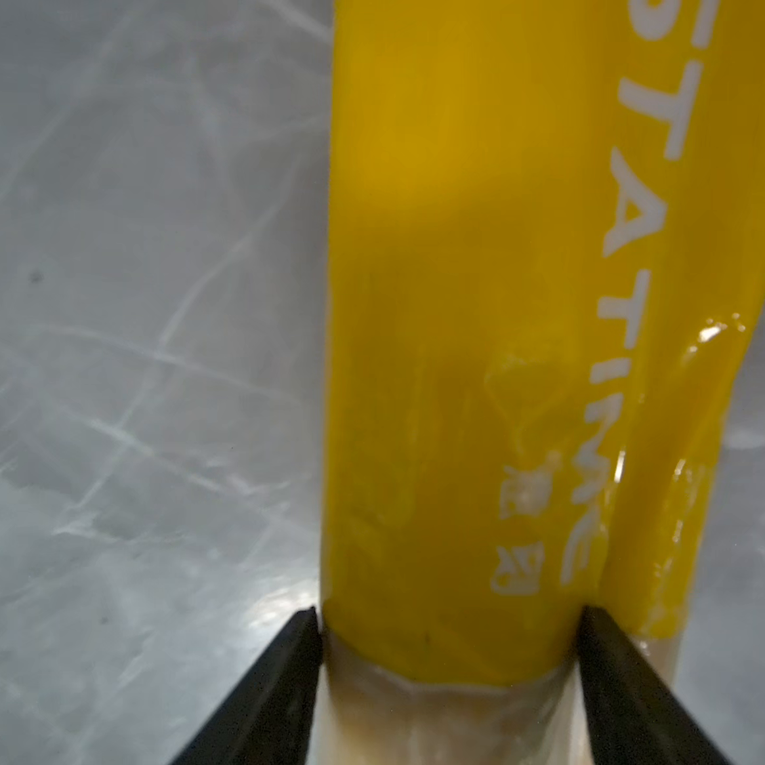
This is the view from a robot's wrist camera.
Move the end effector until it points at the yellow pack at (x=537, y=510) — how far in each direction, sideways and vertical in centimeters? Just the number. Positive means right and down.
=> +1.6, -3.7
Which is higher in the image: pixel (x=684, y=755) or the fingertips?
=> the fingertips
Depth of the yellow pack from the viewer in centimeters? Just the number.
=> 7.3
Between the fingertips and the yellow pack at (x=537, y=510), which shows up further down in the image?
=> the fingertips
